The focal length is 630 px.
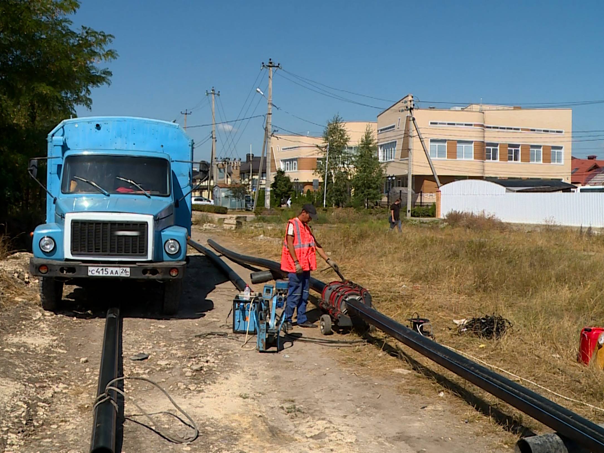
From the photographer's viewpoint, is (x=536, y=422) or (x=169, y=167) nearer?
(x=536, y=422)

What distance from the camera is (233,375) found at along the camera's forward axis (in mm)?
6546

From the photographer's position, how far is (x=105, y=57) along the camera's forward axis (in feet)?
58.2

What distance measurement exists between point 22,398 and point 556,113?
66.2 meters

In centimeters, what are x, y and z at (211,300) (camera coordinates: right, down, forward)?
(-160, 130, 1101)

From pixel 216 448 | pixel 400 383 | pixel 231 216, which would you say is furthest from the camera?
pixel 231 216

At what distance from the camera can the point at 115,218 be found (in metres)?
8.57

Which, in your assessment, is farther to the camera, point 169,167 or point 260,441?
point 169,167

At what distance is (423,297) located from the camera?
10466 millimetres

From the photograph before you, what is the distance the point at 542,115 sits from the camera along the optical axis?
209 feet

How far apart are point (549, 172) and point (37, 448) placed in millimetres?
66442

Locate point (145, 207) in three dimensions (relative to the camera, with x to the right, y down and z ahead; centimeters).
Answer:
(-229, -29, 911)

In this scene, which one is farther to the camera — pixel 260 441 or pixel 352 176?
pixel 352 176

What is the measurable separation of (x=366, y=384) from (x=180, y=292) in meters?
3.94

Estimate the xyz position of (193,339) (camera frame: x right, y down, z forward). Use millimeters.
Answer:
(-1415, 1462, 8081)

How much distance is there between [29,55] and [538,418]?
14882 mm

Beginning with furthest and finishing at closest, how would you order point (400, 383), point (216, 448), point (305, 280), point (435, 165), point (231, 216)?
point (435, 165), point (231, 216), point (305, 280), point (400, 383), point (216, 448)

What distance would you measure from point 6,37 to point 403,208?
41.7 meters

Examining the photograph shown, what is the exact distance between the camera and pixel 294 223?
838 cm

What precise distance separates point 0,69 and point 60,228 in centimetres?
835

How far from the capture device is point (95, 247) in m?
8.54

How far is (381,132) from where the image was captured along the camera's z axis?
67.6 meters

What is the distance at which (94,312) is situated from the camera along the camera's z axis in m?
9.39
